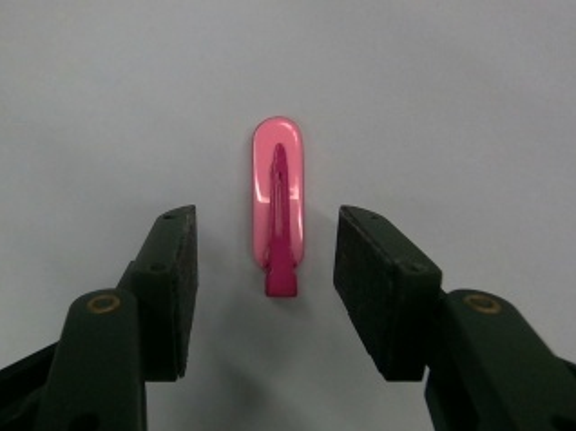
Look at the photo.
The z-distance from the camera to the pink clip at (278, 151) is 11.3 cm.
The overall length of the pink clip at (278, 151) works out to 5.1 cm.
The pink clip at (278, 151) is approximately 1.3 cm in width.
